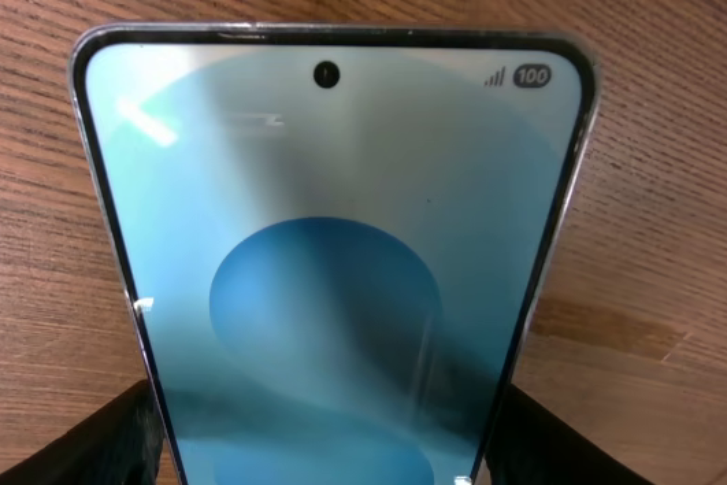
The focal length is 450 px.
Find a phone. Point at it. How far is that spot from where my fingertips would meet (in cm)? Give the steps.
Where the fingertips would meet: pixel (326, 405), depth ≈ 9.5 cm
Phone: pixel (334, 163), depth ≈ 6.9 cm
Ahead = object depth - fingertip depth = 6.9 - 9.5 = -2.6 cm
Right of the fingertips ≈ 0.2 cm
Down from the fingertips ≈ -4.7 cm
Straight-line distance = √(ahead² + right² + down²) = √((-2.6)² + 0.2² + (-4.7)²) = 5.4 cm
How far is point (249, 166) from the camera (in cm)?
6.9
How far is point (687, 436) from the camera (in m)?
0.23
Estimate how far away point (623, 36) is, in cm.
11.8
